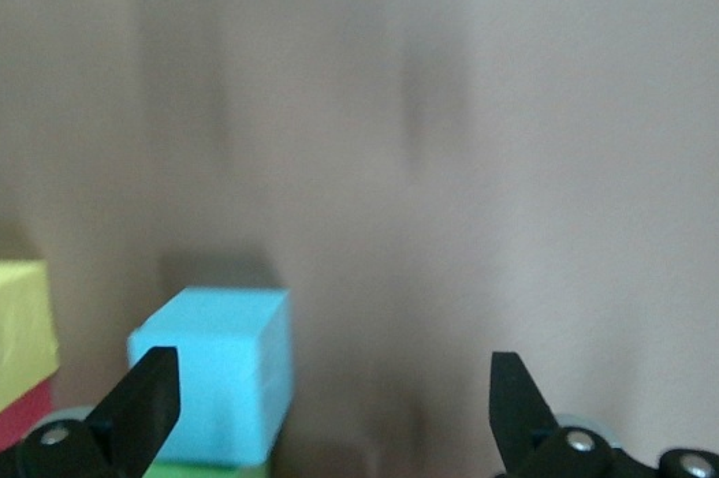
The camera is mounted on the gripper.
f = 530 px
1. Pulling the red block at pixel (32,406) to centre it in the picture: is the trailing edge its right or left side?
left
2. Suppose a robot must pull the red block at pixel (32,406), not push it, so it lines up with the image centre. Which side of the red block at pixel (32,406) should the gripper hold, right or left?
right
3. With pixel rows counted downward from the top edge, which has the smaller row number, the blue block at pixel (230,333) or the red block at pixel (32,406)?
the blue block
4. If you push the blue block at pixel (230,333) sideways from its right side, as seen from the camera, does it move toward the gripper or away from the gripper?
away from the gripper
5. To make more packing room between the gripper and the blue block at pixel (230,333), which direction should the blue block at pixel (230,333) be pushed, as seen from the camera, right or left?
left
